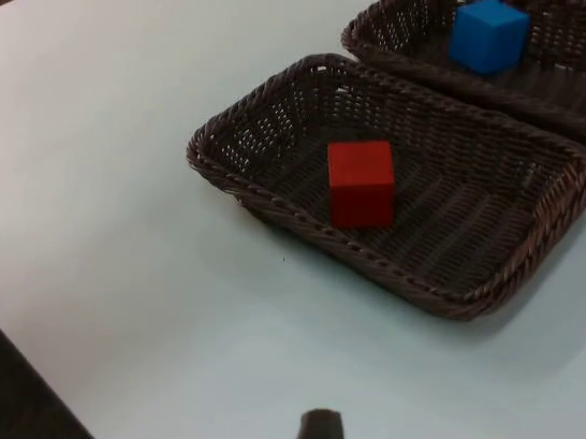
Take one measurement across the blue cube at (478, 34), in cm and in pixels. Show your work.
Physical size ~ 6.8 cm
Endpoints: (454, 28), (522, 45)
Size in pixels = sqrt((522 - 454)**2 + (45 - 28)**2) = 70 px
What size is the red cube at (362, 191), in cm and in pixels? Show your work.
Physical size ~ 6.7 cm
Endpoints: (360, 142), (364, 226)
Size in pixels = sqrt((364 - 360)**2 + (226 - 142)**2) = 84 px
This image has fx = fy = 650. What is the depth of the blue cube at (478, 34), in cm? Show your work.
Distance from the camera = focal length * physical size / size in pixels = 650 * 6.8 / 70 = 63.1 cm
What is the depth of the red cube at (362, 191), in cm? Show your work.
Distance from the camera = focal length * physical size / size in pixels = 650 * 6.7 / 84 = 51.8 cm
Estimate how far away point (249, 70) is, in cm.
72.3
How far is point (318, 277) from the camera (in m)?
0.52
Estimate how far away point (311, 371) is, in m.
0.46
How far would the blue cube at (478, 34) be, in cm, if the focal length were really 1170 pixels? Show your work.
Distance from the camera = focal length * physical size / size in pixels = 1170 * 6.8 / 70 = 113.7 cm
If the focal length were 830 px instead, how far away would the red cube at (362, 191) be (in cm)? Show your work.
Distance from the camera = focal length * physical size / size in pixels = 830 * 6.7 / 84 = 66.2 cm
